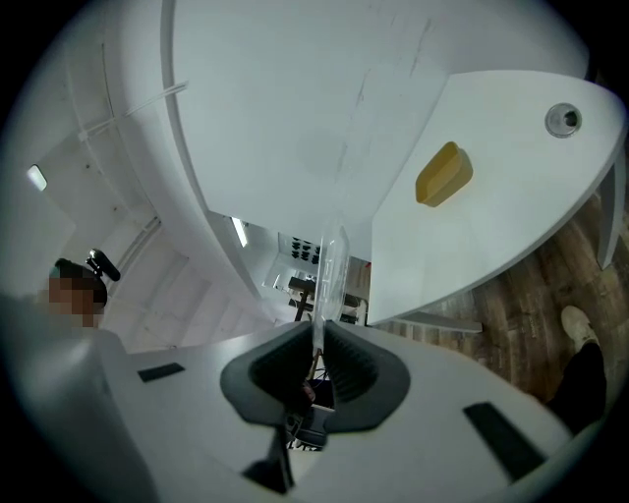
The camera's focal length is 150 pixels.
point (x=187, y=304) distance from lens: 286 cm
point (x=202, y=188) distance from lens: 103 cm
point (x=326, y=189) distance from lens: 80 cm
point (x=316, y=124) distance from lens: 55 cm
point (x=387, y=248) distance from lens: 58 cm
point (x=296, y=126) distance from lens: 57 cm
